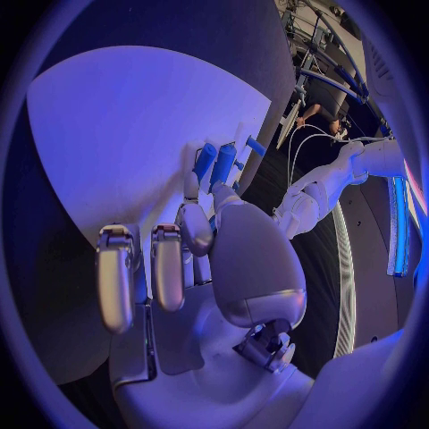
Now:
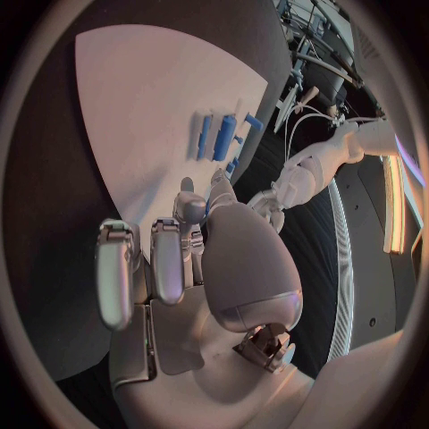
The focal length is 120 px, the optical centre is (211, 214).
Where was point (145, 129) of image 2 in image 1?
[125, 173]
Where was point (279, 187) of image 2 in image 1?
[281, 215]
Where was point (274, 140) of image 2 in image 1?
[277, 156]
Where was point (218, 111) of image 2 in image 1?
[215, 140]
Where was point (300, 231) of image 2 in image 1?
[302, 249]
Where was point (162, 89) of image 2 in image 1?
[142, 125]
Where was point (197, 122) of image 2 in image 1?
[188, 156]
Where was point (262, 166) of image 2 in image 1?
[264, 183]
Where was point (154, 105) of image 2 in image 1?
[133, 144]
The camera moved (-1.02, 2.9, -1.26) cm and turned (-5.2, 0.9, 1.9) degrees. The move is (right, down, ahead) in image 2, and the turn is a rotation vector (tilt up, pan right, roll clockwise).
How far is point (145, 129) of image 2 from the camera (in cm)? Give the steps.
Match in image 1: (125, 173)
Lens distortion: too large to triangulate
Depth by eye ~ 8.3 cm
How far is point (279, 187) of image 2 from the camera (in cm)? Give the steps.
Match in image 1: (281, 215)
Lens distortion: too large to triangulate
Depth by eye ~ 31.5 cm
